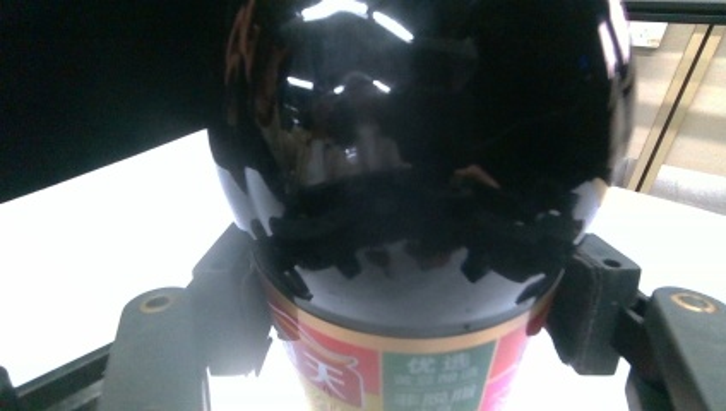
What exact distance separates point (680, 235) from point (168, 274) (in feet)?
1.251

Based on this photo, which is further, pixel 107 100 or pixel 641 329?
pixel 107 100

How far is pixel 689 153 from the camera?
111.0cm

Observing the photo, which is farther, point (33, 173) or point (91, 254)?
point (33, 173)

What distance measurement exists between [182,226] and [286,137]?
284 mm

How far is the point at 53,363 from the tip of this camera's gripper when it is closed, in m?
0.209

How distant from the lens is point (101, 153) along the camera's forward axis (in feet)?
1.351

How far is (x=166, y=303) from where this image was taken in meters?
0.062

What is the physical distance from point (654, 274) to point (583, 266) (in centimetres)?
21.3

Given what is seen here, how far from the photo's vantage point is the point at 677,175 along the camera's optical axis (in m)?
1.201

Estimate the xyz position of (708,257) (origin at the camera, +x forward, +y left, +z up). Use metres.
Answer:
(0.267, -0.250, -0.038)

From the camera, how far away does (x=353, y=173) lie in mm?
45

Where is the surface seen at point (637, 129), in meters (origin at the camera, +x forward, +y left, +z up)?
(1.180, -0.880, 0.242)

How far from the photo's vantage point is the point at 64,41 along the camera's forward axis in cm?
36.4

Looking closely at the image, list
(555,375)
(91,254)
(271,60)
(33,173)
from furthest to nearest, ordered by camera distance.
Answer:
1. (33,173)
2. (91,254)
3. (555,375)
4. (271,60)

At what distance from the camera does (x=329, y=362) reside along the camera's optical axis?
0.066 meters

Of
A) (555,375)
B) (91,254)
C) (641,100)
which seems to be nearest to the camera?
(555,375)

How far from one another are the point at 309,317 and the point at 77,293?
0.253 metres

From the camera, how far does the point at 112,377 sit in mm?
45

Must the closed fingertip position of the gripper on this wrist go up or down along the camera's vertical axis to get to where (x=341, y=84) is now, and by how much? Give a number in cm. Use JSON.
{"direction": "up", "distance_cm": 2.0}

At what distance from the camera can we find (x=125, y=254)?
0.883ft

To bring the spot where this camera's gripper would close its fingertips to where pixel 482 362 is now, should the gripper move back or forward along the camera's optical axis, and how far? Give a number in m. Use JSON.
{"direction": "back", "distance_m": 0.048}

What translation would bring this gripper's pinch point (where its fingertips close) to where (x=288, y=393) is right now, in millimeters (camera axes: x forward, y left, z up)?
(66, 44, -84)

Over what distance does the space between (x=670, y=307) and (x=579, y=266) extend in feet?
0.052

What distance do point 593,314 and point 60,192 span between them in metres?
0.430

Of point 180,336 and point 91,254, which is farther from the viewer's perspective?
point 91,254

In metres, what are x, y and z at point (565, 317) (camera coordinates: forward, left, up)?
(0.077, -0.042, -0.024)
